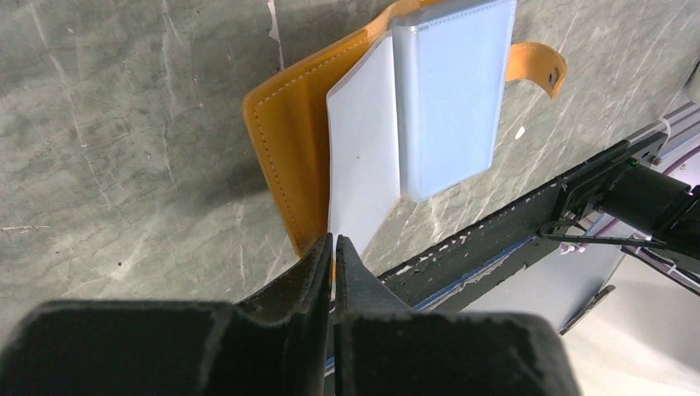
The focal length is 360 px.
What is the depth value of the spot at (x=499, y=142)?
About 10 in
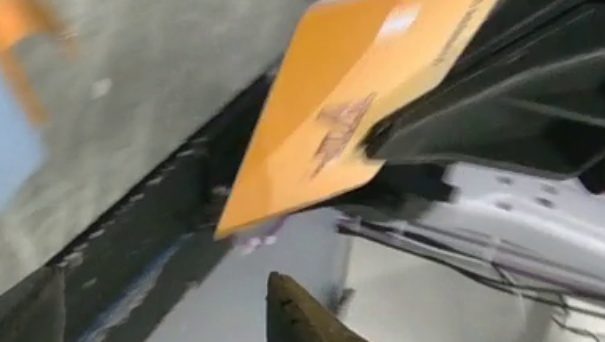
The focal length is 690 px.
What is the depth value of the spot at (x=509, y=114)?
About 8 in
